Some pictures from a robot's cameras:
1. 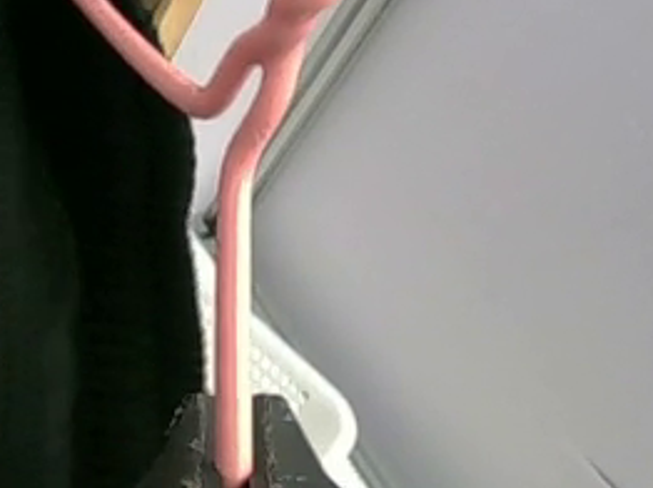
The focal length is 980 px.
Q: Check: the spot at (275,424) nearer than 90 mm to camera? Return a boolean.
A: False
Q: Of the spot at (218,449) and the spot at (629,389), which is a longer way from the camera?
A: The spot at (629,389) is further.
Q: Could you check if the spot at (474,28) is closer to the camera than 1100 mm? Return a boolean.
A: True
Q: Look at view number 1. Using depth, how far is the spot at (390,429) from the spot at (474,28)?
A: approx 388 mm
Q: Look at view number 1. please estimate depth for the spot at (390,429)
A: The depth is 957 mm.
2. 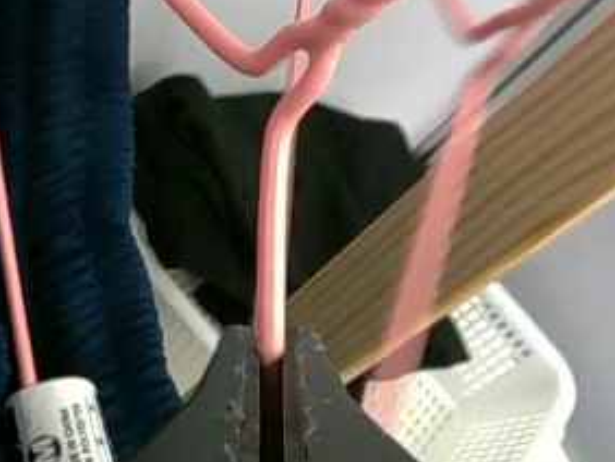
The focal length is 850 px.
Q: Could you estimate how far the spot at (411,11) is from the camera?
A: Estimated at 675 mm.
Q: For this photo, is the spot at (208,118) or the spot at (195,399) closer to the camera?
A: The spot at (195,399) is closer.
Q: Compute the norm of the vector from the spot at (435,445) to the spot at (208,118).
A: About 359 mm, straight-line.
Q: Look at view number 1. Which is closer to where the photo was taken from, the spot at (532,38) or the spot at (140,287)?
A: The spot at (140,287) is nearer.
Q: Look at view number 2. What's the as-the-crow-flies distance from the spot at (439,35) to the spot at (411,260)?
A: Roughly 437 mm.
